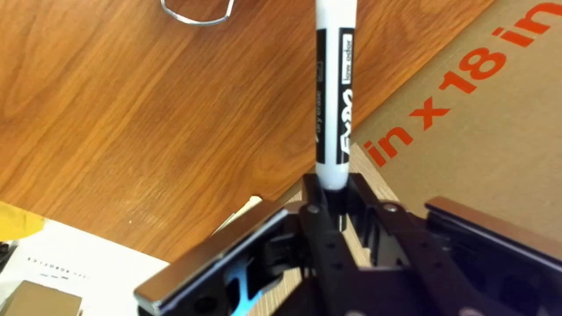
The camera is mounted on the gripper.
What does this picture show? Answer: A white and black Expo marker is held upright between your gripper's jaws above a wooden surface with cardboard and papers on it.
From the camera, how far is the marker located at (335, 96) (mm)? Use a full sentence. Answer: Seen from the camera, the marker located at (335, 96) lies at a depth of 143 millimeters.
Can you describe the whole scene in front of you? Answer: Your dark gripper reaches in from the bottom, with a white and black marker at its center, over a brown wood-grain surface. On the right is a piece of cardboard with red printed lettering, and a thin wire loop is at the top. At the lower left are a white sheet with small print, something yellow and a small brown box-like object.
